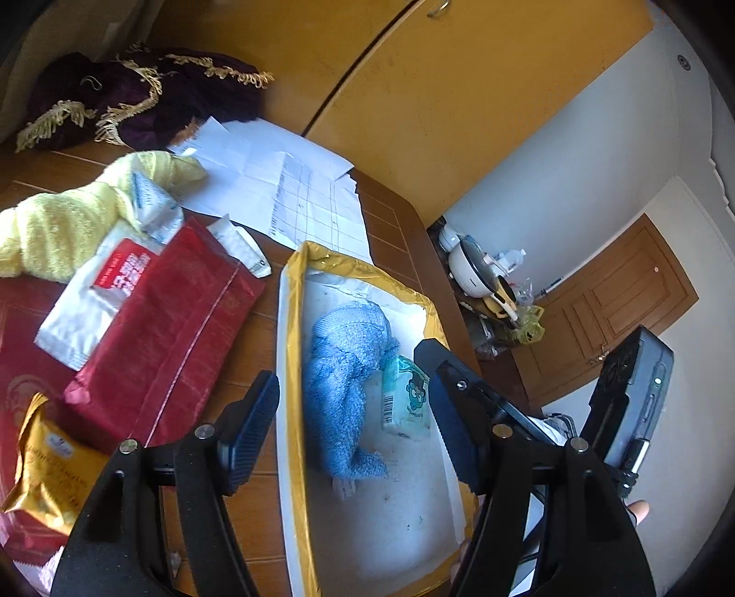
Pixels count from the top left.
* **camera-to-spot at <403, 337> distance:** 31.8cm.
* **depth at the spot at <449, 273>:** 117.4cm.
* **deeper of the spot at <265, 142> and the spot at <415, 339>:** The spot at <265, 142>.
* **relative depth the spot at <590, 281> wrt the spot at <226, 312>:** 177.9cm.
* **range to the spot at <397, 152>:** 54.6cm.
